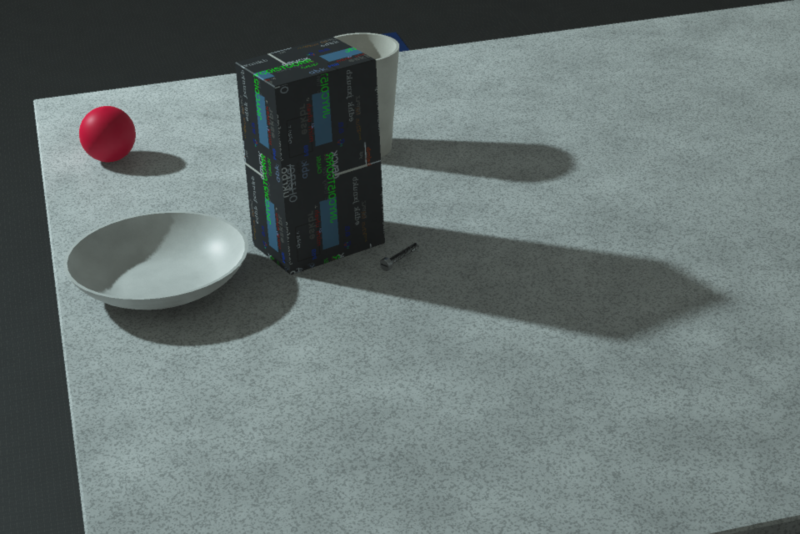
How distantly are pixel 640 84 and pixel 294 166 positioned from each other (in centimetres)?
53.9

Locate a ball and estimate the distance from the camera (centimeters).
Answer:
[107,133], 148.6 centimeters

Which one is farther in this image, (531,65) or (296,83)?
(531,65)

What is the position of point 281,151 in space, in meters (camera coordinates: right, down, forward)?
(-0.099, -0.096, 1.244)

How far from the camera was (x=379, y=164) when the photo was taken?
4.288 ft

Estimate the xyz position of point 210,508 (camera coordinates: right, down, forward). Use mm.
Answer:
(-130, 165, 1022)

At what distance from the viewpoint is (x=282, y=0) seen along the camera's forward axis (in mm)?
4124

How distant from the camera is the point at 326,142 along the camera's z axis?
4.153ft

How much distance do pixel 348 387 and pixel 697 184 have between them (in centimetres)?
46.1

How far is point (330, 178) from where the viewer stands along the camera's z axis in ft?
4.21

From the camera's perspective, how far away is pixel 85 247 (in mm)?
1307

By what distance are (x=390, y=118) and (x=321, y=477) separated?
53.8cm

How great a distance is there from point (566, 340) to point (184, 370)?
0.30 m

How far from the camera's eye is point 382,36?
59.03 inches

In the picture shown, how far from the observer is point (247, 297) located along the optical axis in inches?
50.05

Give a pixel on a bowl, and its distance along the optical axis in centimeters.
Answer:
[156,259], 132.9 centimeters

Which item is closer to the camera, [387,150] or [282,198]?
[282,198]

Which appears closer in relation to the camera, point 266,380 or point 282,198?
point 266,380

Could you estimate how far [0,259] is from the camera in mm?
2863
